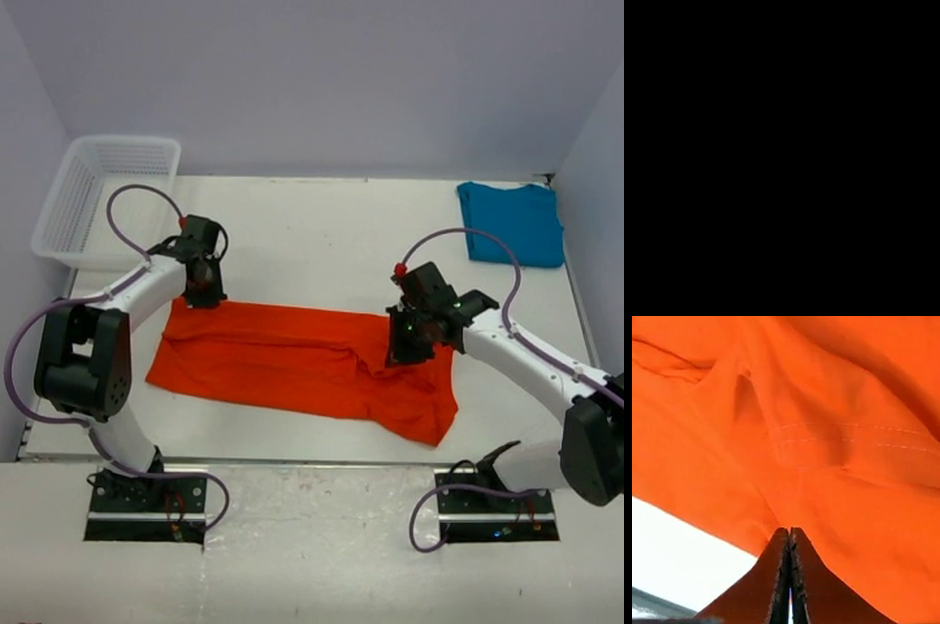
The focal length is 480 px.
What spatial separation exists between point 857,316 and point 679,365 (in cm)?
9.1

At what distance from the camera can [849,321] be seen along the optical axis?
19.0 centimetres

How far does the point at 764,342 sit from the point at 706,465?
0.09 metres

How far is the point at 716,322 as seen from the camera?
8.52 inches

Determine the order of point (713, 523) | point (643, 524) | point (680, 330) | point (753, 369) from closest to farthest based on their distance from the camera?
point (753, 369) → point (680, 330) → point (713, 523) → point (643, 524)

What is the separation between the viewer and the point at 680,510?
0.28 metres

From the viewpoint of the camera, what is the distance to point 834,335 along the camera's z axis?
0.631 ft

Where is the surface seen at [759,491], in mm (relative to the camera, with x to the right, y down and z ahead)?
(-13, 11, 245)

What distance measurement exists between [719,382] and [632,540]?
14.2cm

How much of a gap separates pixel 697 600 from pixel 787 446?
0.530ft

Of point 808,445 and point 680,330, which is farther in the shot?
point 680,330

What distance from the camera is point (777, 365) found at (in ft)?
0.63

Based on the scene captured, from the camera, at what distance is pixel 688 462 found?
25.8cm

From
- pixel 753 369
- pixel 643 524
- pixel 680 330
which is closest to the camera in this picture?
pixel 753 369

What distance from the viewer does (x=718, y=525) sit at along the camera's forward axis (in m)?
0.27

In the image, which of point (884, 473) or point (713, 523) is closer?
point (884, 473)

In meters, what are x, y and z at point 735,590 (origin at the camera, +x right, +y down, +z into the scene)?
(-0.010, 0.024, 0.096)

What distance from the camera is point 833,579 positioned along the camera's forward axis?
10.1 centimetres

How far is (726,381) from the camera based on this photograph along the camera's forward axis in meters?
0.21

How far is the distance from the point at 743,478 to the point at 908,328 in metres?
0.11

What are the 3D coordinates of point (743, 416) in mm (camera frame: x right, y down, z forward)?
(-19, -25, 224)

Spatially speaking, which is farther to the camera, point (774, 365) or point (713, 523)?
point (713, 523)

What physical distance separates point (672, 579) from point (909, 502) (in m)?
0.17
